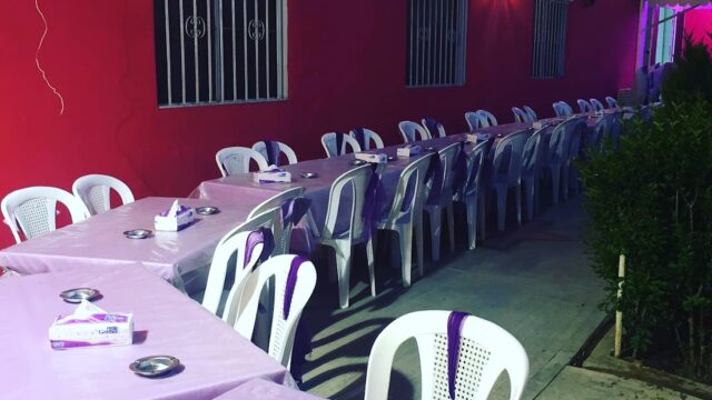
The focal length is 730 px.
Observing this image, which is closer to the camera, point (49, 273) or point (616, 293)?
point (49, 273)

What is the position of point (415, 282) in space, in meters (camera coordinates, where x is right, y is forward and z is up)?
(0.37, 4.59, -0.52)

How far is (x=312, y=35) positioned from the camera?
6508mm

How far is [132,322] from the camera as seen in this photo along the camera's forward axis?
1.90 m

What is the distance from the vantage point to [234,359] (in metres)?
1.74

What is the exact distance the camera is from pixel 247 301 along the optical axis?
7.68ft

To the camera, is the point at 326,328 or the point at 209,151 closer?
the point at 326,328

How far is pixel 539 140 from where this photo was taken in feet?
21.2

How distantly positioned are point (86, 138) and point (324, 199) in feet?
5.75

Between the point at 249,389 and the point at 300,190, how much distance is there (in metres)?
2.08

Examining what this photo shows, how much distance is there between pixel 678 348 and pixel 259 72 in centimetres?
398

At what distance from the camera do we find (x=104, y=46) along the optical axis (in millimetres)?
4773

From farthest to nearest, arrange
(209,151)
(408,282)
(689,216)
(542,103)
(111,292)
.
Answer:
(542,103), (209,151), (408,282), (689,216), (111,292)

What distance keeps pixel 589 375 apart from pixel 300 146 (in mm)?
3924

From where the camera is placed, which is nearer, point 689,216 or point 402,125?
point 689,216

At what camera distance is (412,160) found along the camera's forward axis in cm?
520

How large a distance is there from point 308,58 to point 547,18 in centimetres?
609

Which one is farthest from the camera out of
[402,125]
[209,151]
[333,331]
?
[402,125]

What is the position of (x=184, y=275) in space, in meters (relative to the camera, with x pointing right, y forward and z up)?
(-0.64, 2.73, -0.28)

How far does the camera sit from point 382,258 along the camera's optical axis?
5152mm

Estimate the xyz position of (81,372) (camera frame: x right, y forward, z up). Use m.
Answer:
(-0.62, 1.66, -0.39)

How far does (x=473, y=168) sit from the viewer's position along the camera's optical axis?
5422mm

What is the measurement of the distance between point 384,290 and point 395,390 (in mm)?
1419
